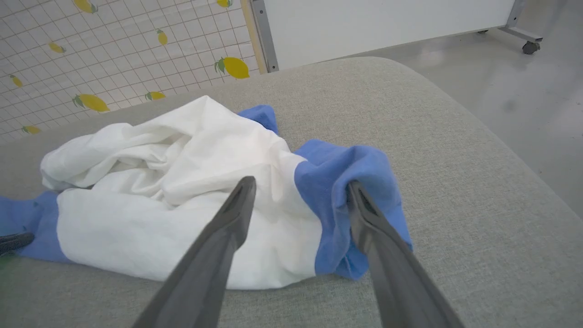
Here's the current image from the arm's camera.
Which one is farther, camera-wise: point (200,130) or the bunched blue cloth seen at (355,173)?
point (200,130)

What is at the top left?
It is a white gridded surface with yellow lemons on it.

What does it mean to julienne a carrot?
Cut it into thin matchstick strips

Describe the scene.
A crumpled white and blue cloth lies on a grey-brown surface, with two dark gripper fingers in front of it. Behind are a lemon-patterned panel and a plain white panel. A wheel and a smooth grey floor can be seen at the top right.

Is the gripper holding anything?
Apparently not; its fingers are open

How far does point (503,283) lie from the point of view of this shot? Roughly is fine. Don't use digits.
fourteen centimetres

